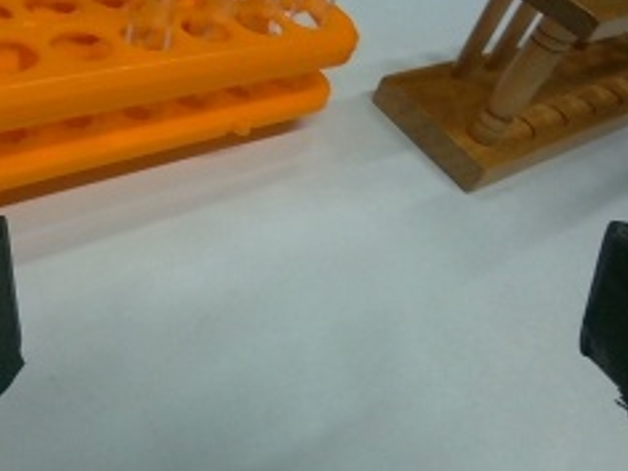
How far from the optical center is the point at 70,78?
15.7 centimetres

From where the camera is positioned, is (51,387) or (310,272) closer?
(51,387)

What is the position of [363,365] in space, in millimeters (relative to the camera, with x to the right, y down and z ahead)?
(15, 41, 187)

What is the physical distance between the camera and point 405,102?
27.3 centimetres

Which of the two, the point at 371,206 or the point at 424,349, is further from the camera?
the point at 371,206

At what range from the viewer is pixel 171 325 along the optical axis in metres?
0.172

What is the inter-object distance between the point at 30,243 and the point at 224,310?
0.213 feet

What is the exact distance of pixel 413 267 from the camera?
0.223 metres

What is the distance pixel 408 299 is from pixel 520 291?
0.167 ft

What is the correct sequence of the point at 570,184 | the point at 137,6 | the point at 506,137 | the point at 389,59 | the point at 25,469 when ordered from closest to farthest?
the point at 25,469
the point at 137,6
the point at 506,137
the point at 570,184
the point at 389,59

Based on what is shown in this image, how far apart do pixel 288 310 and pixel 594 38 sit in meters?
0.143

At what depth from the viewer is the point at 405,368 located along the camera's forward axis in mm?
192

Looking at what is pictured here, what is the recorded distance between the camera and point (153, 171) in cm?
21.0

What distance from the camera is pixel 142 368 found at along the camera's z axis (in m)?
0.160

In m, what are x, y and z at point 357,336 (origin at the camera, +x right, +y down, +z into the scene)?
(0.014, 0.033, 0.194)

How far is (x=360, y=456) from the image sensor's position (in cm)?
16.7

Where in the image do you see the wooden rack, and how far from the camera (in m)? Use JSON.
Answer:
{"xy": [589, 59], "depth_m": 0.369}

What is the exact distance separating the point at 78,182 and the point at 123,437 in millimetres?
92
